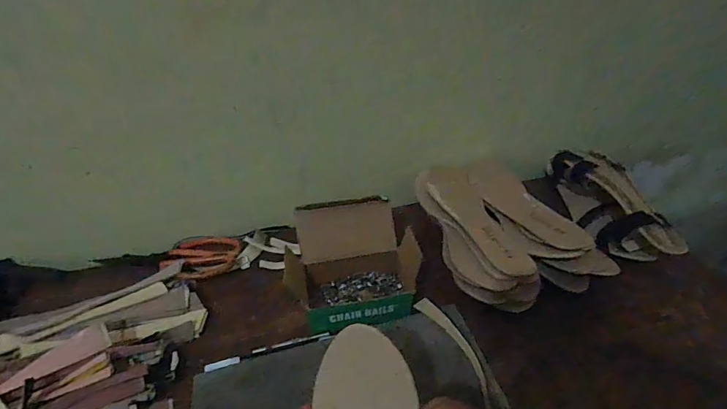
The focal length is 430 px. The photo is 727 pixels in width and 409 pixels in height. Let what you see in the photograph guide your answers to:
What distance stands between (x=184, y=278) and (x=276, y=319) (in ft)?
0.422

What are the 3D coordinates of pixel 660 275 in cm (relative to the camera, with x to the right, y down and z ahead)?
(36.4, 8.8, 53.2)

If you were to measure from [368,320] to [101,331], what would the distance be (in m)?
0.280

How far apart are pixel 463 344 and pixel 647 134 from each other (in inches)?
27.13

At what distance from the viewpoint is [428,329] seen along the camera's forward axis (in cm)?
48.6

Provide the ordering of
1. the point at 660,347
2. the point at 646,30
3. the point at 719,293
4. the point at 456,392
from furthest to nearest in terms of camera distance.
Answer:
1. the point at 646,30
2. the point at 719,293
3. the point at 660,347
4. the point at 456,392

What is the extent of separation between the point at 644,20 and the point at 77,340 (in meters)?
0.978

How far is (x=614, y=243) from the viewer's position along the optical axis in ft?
1.834

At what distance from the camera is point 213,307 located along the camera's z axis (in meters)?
0.530

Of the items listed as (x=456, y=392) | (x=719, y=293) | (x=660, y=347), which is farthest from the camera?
(x=719, y=293)

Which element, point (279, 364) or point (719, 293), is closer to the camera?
point (279, 364)

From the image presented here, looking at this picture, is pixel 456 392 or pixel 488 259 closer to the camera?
pixel 456 392

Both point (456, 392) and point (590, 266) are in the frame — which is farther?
point (590, 266)

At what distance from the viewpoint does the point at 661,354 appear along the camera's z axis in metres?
0.483

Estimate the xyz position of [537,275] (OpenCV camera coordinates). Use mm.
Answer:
(202, 83, 504)

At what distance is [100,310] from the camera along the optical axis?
508 mm

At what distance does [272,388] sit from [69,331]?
0.803 ft

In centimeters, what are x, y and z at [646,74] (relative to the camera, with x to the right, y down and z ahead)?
(54.7, -25.3, 83.7)

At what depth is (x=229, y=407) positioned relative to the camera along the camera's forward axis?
0.425 meters

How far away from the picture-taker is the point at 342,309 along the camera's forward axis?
504 mm

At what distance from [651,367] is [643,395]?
0.048 metres

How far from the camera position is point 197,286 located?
56.4 cm

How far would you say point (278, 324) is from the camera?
1.666ft
